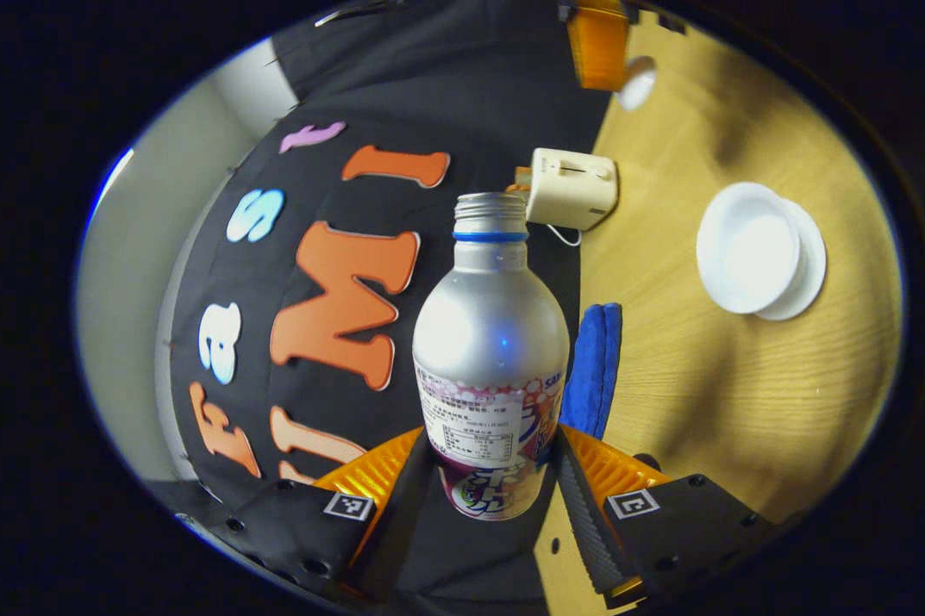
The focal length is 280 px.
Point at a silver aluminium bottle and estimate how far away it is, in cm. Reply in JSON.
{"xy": [490, 337], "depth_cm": 8.3}
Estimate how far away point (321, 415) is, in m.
0.428
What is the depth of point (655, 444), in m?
0.201
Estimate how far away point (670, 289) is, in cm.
23.8
